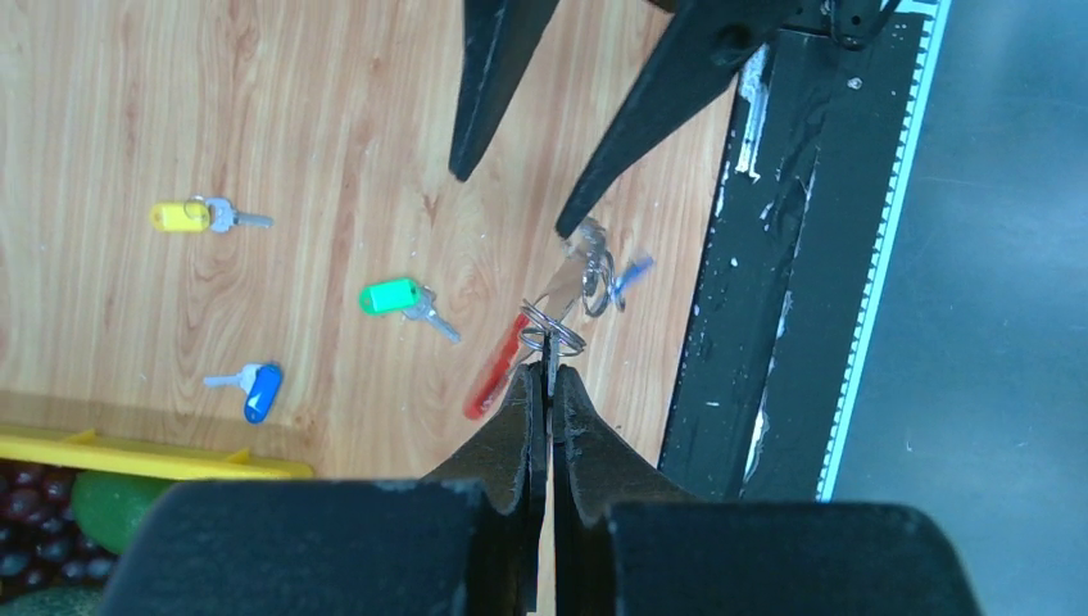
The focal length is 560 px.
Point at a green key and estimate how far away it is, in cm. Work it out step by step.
Location: (390, 295)
Edge pixels: (361, 304), (419, 289)
Apparent span = sqrt((419 - 361)^2 + (304 - 289)^2) = 60 px
Real span ≈ 4.7 cm
Depth = focal length * real span / apparent span = 560 * 4.7 / 60 = 43.9 cm
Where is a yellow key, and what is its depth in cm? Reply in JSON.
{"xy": [178, 217], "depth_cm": 41.6}
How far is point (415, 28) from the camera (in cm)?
40.2
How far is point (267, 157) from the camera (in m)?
0.41
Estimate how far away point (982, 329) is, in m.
0.40
